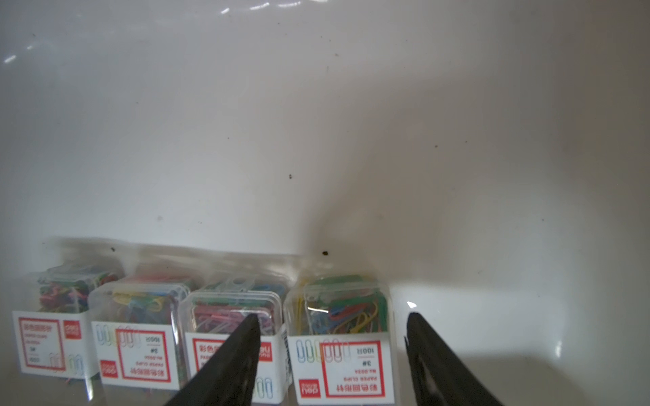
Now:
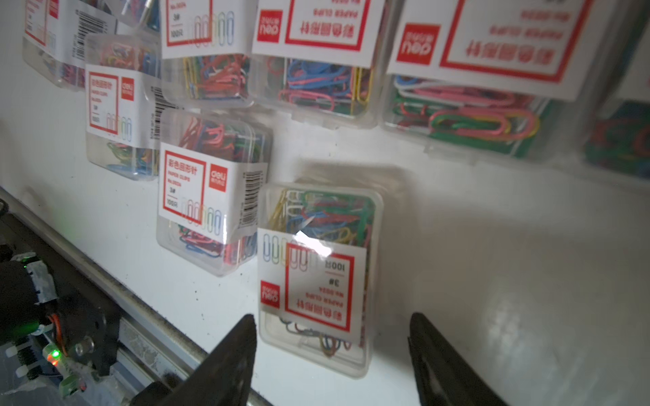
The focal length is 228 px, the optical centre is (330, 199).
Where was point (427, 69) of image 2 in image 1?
out of view
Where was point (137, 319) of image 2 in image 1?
out of view
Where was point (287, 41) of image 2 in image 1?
out of view
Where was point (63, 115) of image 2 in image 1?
out of view
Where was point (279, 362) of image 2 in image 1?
out of view
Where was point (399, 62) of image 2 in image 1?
out of view
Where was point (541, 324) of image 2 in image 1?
out of view
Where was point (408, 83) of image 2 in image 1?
out of view
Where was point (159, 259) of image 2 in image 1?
out of view
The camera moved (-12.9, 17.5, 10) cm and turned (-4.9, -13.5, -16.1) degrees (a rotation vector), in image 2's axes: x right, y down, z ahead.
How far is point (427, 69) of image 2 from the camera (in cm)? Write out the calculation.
Match in image 1: out of view, so can't triangulate
Depth by eye ≈ 6.8 cm
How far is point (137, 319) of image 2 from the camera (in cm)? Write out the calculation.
Match in image 1: out of view, so can't triangulate
Depth by eye ≈ 17.6 cm
